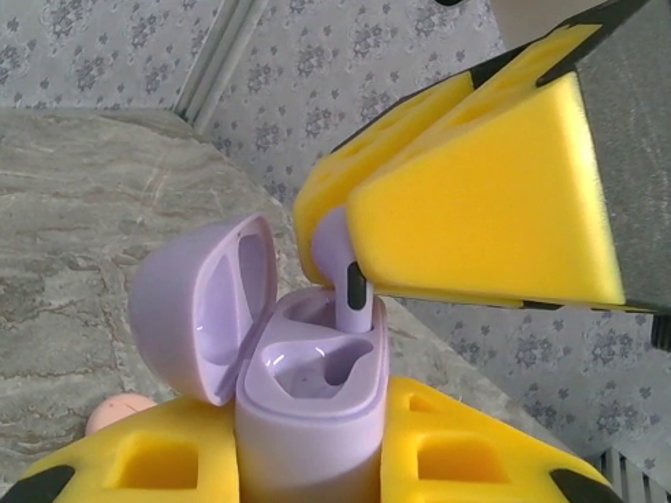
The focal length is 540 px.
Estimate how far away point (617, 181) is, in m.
0.082
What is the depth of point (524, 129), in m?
0.079
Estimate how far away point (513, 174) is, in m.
0.079
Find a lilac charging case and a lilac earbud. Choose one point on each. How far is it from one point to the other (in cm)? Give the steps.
Lilac charging case: pixel (309, 409), depth ≈ 6.5 cm
Lilac earbud: pixel (339, 272), depth ≈ 8.9 cm
Gap in the image plane ≈ 1.5 cm
Depth gap = 8.9 − 6.5 = 2.4 cm
Distance = √(gap in the image plane² + depth gap²) = √(1.5² + 2.4²) = 2.8 cm
